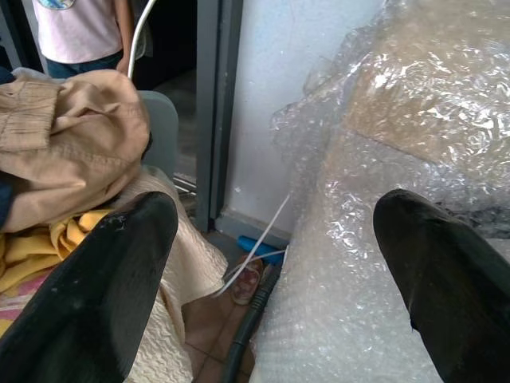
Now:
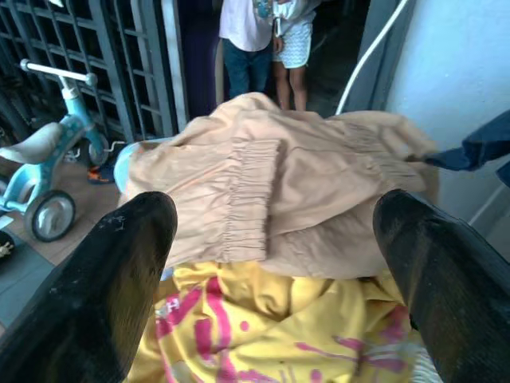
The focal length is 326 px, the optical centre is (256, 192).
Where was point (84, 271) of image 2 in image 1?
on the gripper
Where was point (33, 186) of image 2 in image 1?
out of view
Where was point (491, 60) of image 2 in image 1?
[315, 43]
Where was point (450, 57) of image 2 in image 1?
[284, 39]
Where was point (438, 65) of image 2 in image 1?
[276, 47]
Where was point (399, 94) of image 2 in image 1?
[248, 75]
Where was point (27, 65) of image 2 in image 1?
out of view
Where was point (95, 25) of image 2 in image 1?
out of view
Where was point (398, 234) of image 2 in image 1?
on the gripper
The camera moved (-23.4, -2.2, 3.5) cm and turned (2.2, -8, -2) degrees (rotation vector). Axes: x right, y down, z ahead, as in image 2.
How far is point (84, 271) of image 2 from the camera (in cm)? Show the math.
In image 1: it moves with the camera, so can't triangulate
Depth ≈ 6.1 cm
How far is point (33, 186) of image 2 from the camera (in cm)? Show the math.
In image 1: out of view, so can't triangulate
Depth ≈ 103.9 cm
